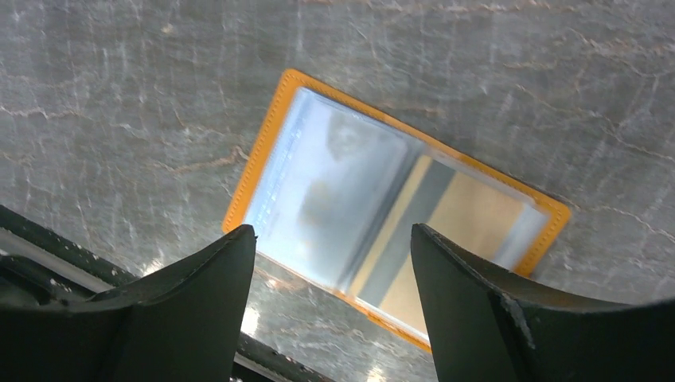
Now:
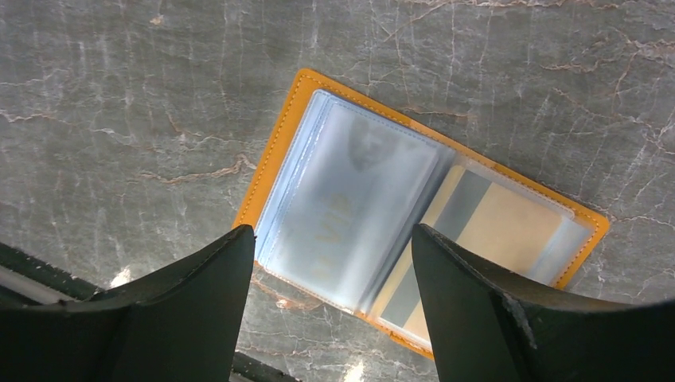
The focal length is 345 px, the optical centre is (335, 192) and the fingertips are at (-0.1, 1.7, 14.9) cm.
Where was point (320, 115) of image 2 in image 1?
[302, 111]
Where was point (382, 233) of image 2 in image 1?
[358, 218]
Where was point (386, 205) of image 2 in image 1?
[361, 192]
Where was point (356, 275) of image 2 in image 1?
[334, 257]
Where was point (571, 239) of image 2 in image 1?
[534, 226]
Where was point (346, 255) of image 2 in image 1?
[326, 238]
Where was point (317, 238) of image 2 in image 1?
[300, 222]
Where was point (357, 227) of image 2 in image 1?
[335, 212]
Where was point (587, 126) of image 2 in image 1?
[549, 120]
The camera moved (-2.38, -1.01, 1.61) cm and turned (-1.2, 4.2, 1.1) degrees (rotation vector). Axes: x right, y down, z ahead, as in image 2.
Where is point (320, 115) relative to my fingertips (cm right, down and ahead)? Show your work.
Same point in image 1: (302, 111)
Lens distortion: small
Without the rotation = (302, 111) rotated by (1.2, -4.2, -1.1) degrees = (274, 103)
Parallax in x = 274 - 320 = -46 px
Pixels from centre = 274 - 335 = -61 px
Depth = (focal length × move right - pixels from centre × move ahead) / parallax = (345 × (-2.38) - (-61) × 1.61) / (-46) = (-821.1 - (-98.21)) / (-46) = -722.89 / (-46) = 15.7 cm
Right of the camera = (x - centre x) × depth / focal length = (320 - 335) × 15.7 / 345 = -0.7 cm
Down from the camera = (y - centre y) × depth / focal length = (115 - 192) × 15.7 / 345 = -3.5 cm
Offset = (right, down, depth) - fingertips = (-0.7, -3.5, 15.7) - (-0.1, 1.7, 14.9) = (-0.6, -5.2, 0.8) cm
Between the fingers? no
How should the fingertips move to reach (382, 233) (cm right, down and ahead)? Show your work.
Same point in image 1: (358, 218)
Lens distortion: small
Without the rotation = (358, 218) rotated by (1.2, -4.2, -1.1) degrees = (333, 210)
Parallax in x = 333 - 382 = -49 px
Pixels from centre = 333 - 335 = -2 px
Depth = (focal length × move right - pixels from centre × move ahead) / parallax = (345 × (-2.38) - (-2) × 1.61) / (-49) = (-821.1 - (-3.22)) / (-49) = -817.88 / (-49) = 16.7 cm
Right of the camera = (x - centre x) × depth / focal length = (382 - 335) × 16.7 / 345 = 2.3 cm
Down from the camera = (y - centre y) × depth / focal length = (233 - 192) × 16.7 / 345 = 2.0 cm
Offset = (right, down, depth) - fingertips = (2.3, 2.0, 16.7) - (-0.1, 1.7, 14.9) = (2.4, 0.3, 1.8) cm
Between the fingers? maybe
